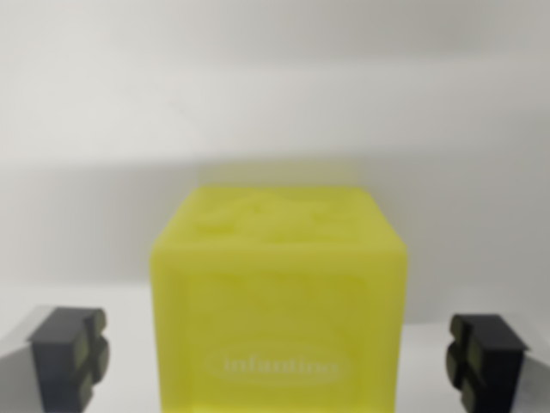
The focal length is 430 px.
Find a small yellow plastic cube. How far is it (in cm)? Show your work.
Position in the image: (279, 281)
Edge pixels: (154, 299), (404, 299)
Size in the image = 404 - 154 = 250 px
True size ≈ 5.8 cm
Depth = focal length × true size / size in the image = 430 × 5.8 / 250 = 10.0 cm
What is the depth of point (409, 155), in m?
0.14
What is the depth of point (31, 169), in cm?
14.2
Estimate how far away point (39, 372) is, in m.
0.09
